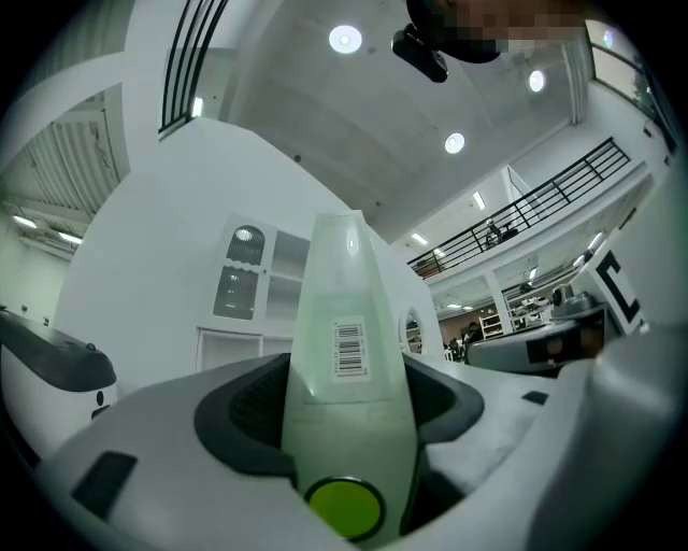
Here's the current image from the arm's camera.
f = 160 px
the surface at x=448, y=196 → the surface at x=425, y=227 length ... 1.40 m.
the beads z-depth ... Can't see any beads.
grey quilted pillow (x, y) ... Not visible.
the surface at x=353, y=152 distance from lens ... 3.72 m.
